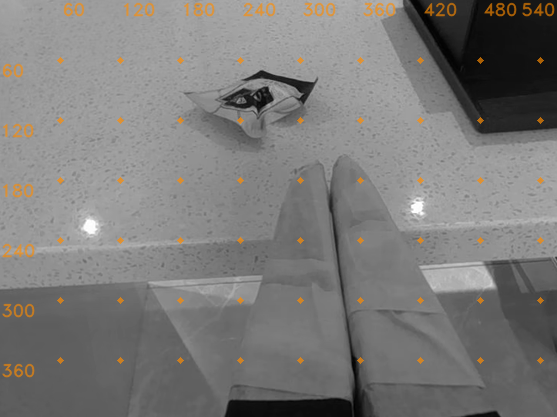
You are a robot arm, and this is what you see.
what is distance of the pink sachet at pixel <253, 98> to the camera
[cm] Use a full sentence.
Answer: The camera is separated from the pink sachet at pixel <253, 98> by 39 centimeters.
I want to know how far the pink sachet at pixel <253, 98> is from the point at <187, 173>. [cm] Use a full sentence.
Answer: Measured point to point, the pink sachet at pixel <253, 98> and the point at <187, 173> are 9 centimeters apart.
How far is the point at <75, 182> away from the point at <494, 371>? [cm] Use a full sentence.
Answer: distance from the point at <75, 182> to the point at <494, 371> is roughly 111 centimeters
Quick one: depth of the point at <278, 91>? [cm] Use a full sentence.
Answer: The camera depth at the point at <278, 91> is 40 centimeters.
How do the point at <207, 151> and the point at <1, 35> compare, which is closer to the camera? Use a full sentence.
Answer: Comparing the point at <207, 151> and the point at <1, 35>, the smaller distance from the camera belongs to the point at <207, 151>.
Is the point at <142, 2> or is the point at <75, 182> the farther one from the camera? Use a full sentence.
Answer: Between the point at <142, 2> and the point at <75, 182>, the object deeper in the scene is the point at <142, 2>.
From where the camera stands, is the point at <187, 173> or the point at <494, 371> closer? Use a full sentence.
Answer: Out of the point at <187, 173> and the point at <494, 371>, closest to the camera is the point at <187, 173>.
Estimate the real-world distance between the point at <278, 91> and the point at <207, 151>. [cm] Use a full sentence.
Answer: The distance from the point at <278, 91> to the point at <207, 151> is 8 centimeters.
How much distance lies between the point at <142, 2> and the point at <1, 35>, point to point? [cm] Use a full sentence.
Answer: The point at <1, 35> lies at a distance from the point at <142, 2> of about 15 centimeters.
